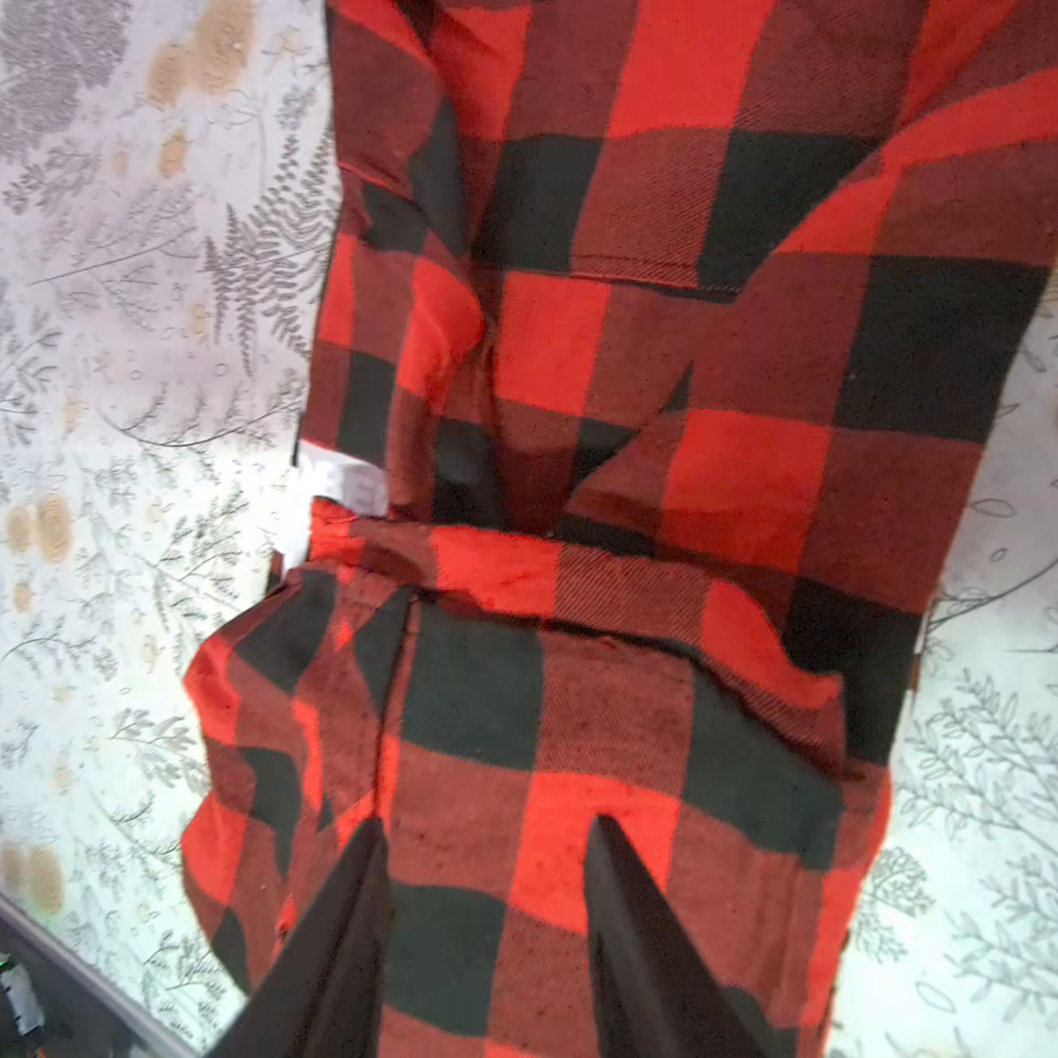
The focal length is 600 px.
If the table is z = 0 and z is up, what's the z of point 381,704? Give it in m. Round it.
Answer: Approximately 0.06 meters
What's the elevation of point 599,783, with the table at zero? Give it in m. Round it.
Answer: Approximately 0.05 meters
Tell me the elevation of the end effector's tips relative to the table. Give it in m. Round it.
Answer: Approximately 0.11 meters
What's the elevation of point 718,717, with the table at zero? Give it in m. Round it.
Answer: Approximately 0.04 meters
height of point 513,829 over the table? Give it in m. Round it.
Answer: Approximately 0.05 meters
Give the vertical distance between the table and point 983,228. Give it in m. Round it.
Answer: Approximately 0.02 meters
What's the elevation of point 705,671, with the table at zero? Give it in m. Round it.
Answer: Approximately 0.04 meters
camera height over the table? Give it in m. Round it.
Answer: Approximately 0.20 meters
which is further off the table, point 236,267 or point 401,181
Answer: Point 401,181
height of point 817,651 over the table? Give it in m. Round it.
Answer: Approximately 0.02 meters
